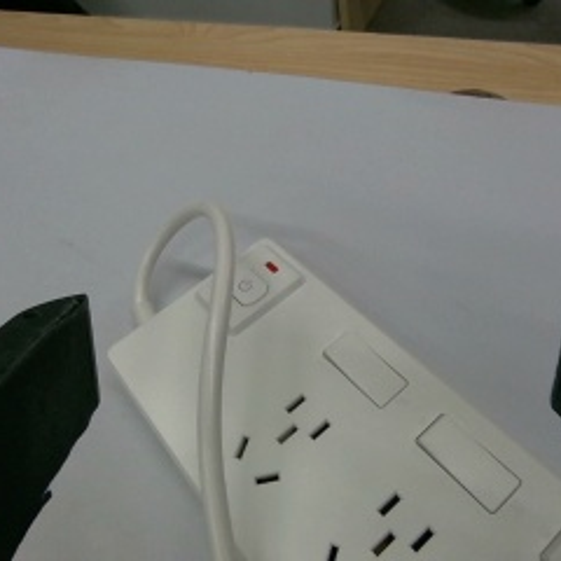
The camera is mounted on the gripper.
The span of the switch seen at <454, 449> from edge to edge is 0.012 meters.
